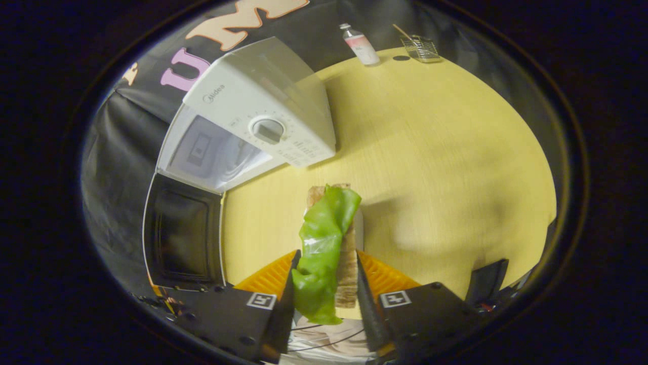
* **distance from the brown bread slice at (348,270) to the yellow wooden table at (446,151):** 21.3 cm
* **farther-by the yellow wooden table at (446,151) vs the brown bread slice at (348,270):** 7.3 cm
* **the surface at (317,220) depth estimate:** 10.9 cm
* **farther-by the surface at (380,247) vs the surface at (260,89):** 5.3 cm
* **farther object (the surface at (281,175) | the surface at (441,130)):** the surface at (281,175)
* **measured depth of the surface at (284,151):** 23.9 cm
* **the surface at (296,285) distance from viewpoint:** 8.6 cm
